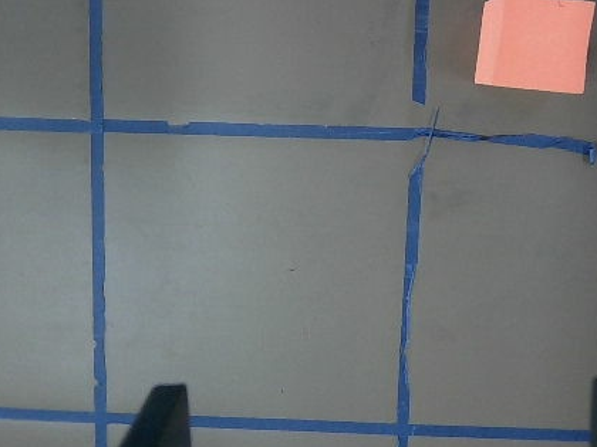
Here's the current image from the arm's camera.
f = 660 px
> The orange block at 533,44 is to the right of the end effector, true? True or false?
true
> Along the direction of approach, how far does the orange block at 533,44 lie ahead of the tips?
approx. 276 millimeters
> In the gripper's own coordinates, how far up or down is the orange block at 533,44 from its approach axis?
up 104 millimeters
